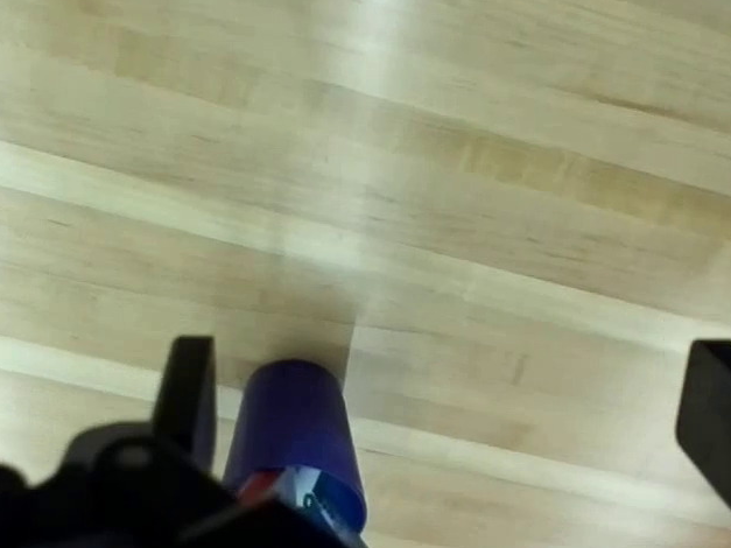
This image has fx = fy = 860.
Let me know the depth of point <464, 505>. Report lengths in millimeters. It's roughly 597 millimeters from the lens.
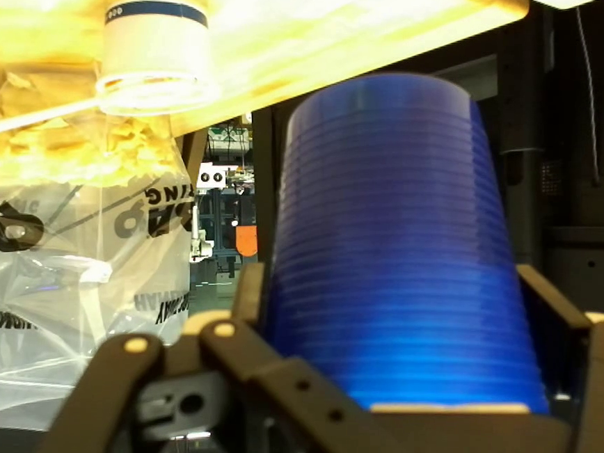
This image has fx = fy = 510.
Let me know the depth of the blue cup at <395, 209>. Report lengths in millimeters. It's roughly 132 millimeters from the lens.
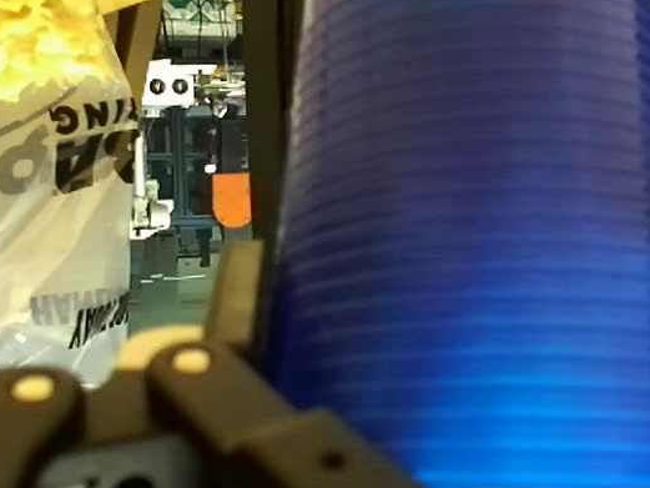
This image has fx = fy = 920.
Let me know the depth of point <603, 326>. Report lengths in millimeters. It's roughly 122 millimeters from the lens.
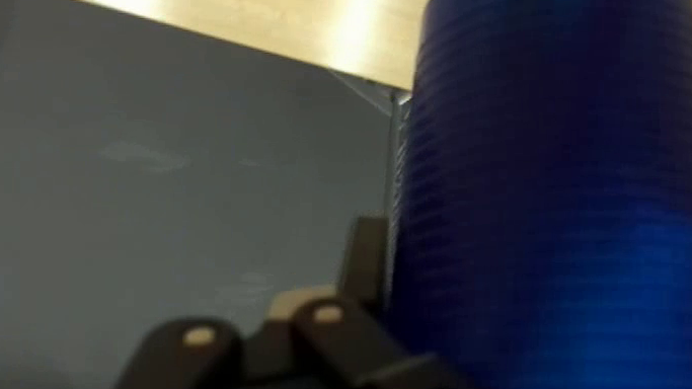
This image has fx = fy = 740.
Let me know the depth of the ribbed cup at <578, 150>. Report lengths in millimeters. It's roughly 125 millimeters from the lens.
